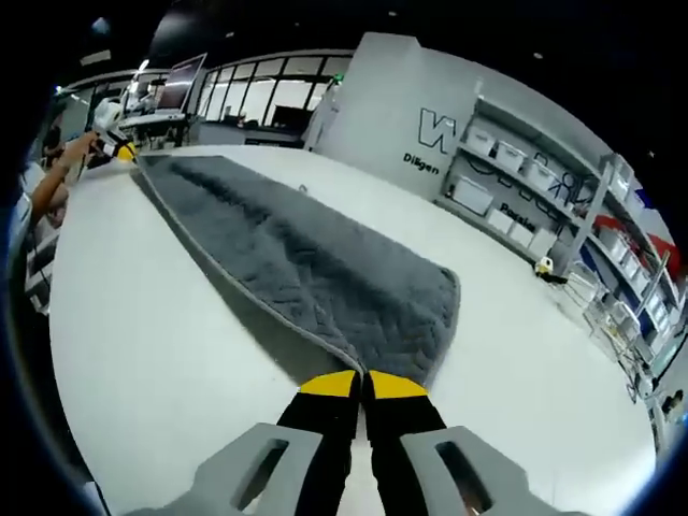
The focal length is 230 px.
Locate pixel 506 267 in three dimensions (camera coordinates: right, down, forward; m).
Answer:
(0.481, -0.003, 0.616)

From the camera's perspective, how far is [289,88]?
10.525 ft

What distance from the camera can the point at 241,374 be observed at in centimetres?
12.6

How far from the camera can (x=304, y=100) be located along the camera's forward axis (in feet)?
10.427

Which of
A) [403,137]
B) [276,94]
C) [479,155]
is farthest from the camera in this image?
[276,94]

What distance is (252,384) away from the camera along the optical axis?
12.3 cm

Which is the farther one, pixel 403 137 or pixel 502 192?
pixel 403 137

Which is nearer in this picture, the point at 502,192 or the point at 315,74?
the point at 502,192

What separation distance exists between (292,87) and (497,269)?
458.5 cm

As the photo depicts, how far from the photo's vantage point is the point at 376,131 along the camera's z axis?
96.45 inches

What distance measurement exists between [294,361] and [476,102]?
2.500 metres

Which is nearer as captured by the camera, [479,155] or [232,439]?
[232,439]

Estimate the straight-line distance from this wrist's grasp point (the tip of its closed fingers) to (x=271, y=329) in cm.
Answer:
8.9

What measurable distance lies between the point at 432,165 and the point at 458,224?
1.919m

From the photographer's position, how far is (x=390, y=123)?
2354 mm

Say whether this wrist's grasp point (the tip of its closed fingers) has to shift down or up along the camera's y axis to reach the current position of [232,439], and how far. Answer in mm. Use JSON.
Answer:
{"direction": "down", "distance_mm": 42}

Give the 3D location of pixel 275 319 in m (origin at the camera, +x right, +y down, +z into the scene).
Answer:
(-0.067, 0.043, 0.178)

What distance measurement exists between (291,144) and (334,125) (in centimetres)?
61.9

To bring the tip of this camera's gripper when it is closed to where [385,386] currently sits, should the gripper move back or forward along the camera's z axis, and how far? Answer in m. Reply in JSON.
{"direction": "back", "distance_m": 0.037}

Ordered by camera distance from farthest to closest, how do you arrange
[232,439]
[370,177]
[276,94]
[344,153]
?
1. [276,94]
2. [344,153]
3. [370,177]
4. [232,439]

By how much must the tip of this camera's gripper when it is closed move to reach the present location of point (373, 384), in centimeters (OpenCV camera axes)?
(-0.4, -0.3, -3.5)

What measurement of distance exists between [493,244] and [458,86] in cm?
236.7

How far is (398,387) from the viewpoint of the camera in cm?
9.0

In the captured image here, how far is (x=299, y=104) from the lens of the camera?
127.90 inches

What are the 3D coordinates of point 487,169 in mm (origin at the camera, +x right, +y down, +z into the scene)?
(1486, -1120, 2099)

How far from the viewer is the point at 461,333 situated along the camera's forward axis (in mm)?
249

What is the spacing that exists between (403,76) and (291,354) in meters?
3.099
